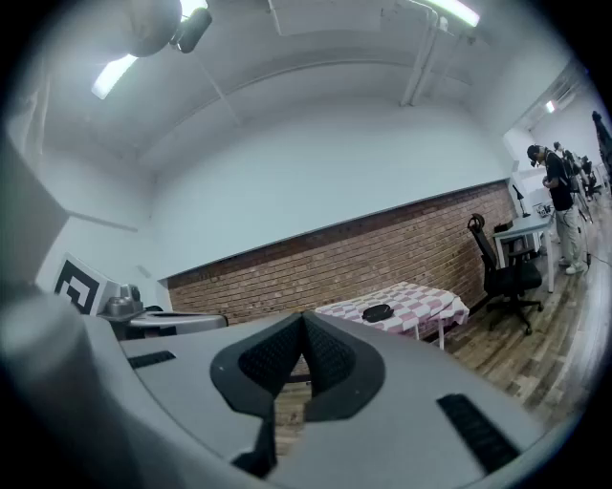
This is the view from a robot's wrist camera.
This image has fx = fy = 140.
Of the two, pixel 217,166 and pixel 342,309, which one is farther back? Tell me briefly.
Pixel 217,166 lies farther out.

Could you tell me how far apart pixel 233,240 and pixel 348,148 really are? Tell me briefly.
It comes to 1.43 metres.

Camera-to-pixel 440,240 range? Tell me briefly.
Maybe 1.16 metres.

